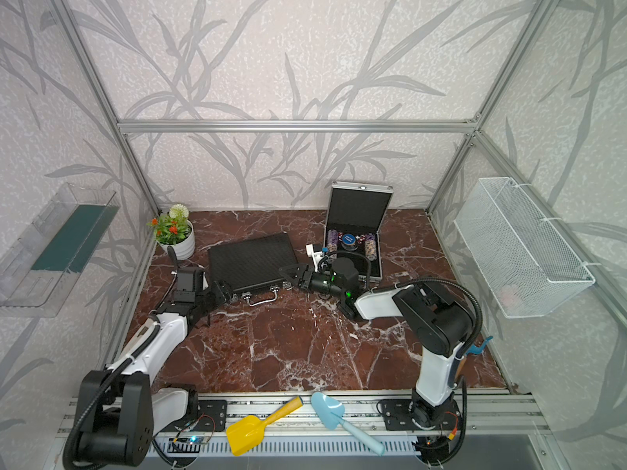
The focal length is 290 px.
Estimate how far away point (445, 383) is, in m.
0.594
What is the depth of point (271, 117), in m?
0.961
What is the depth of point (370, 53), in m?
0.818
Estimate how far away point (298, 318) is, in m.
0.928
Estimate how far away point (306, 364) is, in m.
0.834
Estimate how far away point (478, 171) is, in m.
0.988
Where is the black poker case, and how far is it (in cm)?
(258, 264), 100.1 cm
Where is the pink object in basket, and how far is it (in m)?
(506, 293), 0.753 m
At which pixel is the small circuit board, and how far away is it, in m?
(198, 439), 0.718 m
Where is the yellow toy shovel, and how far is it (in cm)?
(245, 433), 72.0 cm
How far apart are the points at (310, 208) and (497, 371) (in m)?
0.826
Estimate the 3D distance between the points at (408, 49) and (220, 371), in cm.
105.7
